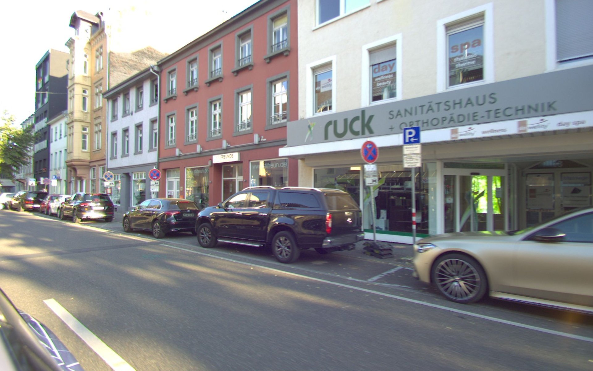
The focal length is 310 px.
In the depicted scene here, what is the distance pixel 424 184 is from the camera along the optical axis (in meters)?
22.9

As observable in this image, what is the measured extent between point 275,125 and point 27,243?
9.32 m

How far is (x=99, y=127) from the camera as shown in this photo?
28145mm

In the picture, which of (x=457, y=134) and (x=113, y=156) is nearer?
(x=457, y=134)

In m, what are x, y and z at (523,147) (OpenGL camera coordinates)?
(5.48, 0.84, -7.30)

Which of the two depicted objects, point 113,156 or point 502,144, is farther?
point 113,156

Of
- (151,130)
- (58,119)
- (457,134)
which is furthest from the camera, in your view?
(58,119)

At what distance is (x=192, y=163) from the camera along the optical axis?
17.4 m

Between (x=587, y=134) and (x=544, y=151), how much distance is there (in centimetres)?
85

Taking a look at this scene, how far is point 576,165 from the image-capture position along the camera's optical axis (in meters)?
13.1

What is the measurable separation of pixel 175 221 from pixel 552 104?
431 inches

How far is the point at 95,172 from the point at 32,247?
22.9 metres

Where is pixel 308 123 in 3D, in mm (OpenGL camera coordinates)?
(563, 2031, -10514)

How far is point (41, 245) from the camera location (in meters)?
9.09

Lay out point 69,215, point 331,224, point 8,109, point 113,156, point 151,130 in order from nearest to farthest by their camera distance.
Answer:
point 331,224 < point 69,215 < point 151,130 < point 113,156 < point 8,109

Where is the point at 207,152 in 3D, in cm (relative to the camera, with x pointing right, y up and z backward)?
(-453, 164, -1651)

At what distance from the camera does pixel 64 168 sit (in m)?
35.1

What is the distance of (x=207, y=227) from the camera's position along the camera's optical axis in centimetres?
912

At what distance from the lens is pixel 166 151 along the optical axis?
771 inches

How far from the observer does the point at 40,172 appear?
43.1 meters

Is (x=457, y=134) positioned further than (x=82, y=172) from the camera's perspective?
No

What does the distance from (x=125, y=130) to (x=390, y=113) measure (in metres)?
22.2

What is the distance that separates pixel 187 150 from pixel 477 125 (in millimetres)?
14918
